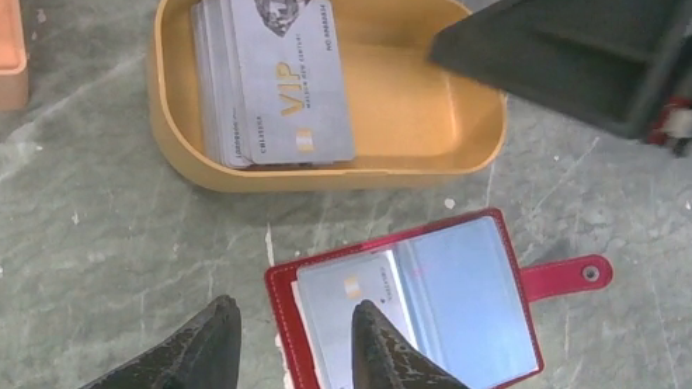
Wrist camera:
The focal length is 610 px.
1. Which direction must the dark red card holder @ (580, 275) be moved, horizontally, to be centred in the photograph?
left
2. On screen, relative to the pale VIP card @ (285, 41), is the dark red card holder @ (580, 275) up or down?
down
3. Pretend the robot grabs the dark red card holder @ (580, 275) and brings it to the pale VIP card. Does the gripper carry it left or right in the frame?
left
